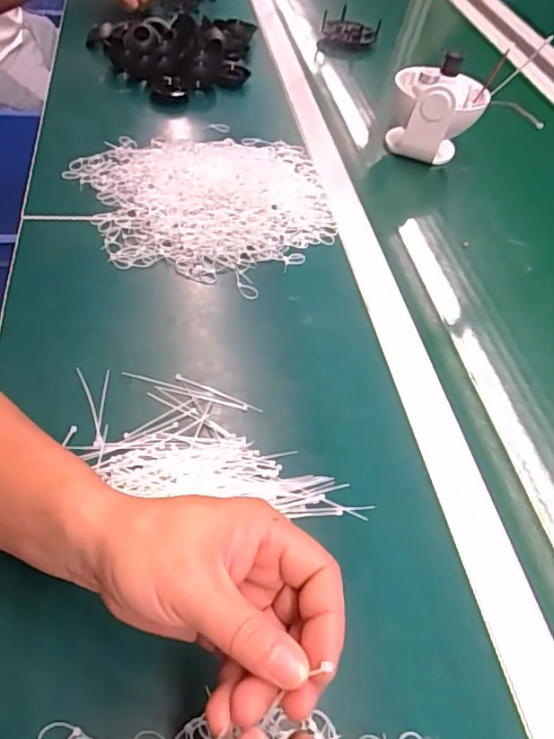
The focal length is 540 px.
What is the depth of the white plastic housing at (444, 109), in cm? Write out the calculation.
Edges: (446, 53), (446, 163)
Actual size ≈ 14.3 cm
Apparent size = 163 - 53 = 110 px
Distance from the camera = focal length * actual size / apparent size = 540 * 14.3 / 110 = 70.2 cm
